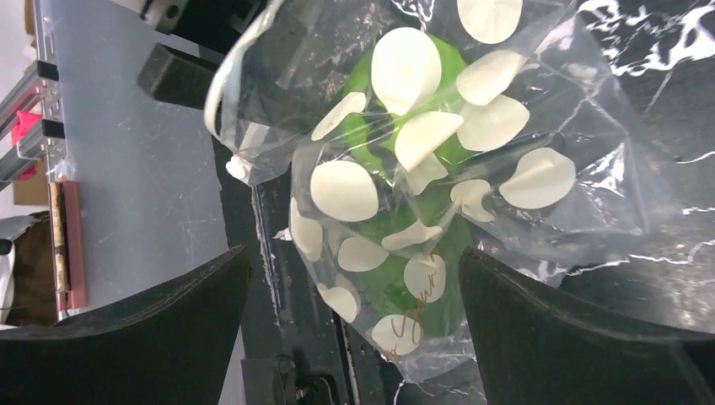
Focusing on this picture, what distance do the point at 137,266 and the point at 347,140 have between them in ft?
1.532

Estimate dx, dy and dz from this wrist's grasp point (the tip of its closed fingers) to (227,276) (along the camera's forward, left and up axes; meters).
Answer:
(-0.027, 0.042, -0.004)

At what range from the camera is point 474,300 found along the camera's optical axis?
0.424ft

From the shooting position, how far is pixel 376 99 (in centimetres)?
13.8

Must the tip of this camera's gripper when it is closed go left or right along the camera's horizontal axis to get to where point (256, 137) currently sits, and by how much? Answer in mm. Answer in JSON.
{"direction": "left", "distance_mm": 49}

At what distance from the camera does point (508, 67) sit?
0.437 ft

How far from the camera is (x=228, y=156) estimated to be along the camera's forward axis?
38.9cm

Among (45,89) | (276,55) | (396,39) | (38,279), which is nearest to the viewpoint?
(396,39)

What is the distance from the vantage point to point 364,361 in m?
0.302

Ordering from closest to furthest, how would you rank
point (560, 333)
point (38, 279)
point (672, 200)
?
point (560, 333) < point (672, 200) < point (38, 279)

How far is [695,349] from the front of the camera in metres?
0.045

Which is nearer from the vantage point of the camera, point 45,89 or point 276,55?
point 276,55

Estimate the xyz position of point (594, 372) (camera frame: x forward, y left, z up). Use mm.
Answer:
(64, -42, -29)

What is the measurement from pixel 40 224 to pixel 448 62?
42.08 inches

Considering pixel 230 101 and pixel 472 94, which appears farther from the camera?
pixel 230 101

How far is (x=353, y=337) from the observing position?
310mm

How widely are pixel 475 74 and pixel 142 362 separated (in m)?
0.133

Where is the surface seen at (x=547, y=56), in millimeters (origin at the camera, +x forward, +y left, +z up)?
(231, -121, 95)

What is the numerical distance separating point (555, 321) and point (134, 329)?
0.087 m

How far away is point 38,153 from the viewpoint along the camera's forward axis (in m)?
0.650

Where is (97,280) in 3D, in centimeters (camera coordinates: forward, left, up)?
(55.0, 39.7, -11.3)

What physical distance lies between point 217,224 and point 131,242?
0.611ft

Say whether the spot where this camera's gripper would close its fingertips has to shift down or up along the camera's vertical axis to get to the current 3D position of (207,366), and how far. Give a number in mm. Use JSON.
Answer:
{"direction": "down", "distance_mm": 28}

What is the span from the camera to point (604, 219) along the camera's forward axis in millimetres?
214

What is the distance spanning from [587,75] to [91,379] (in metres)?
0.266

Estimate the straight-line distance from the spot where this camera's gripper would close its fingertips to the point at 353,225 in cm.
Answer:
1.2
